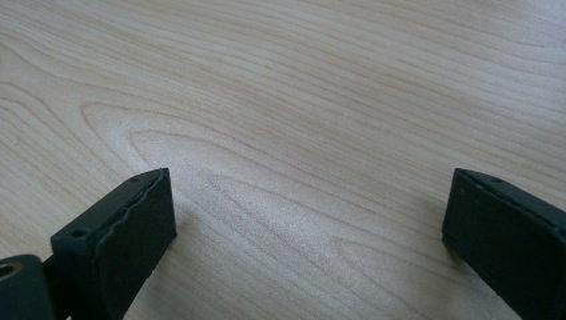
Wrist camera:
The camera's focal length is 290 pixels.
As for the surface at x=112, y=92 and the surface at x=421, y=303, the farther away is the surface at x=112, y=92.
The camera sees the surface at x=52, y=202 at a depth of 102 millimetres.
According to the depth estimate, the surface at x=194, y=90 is 125 millimetres from the camera.
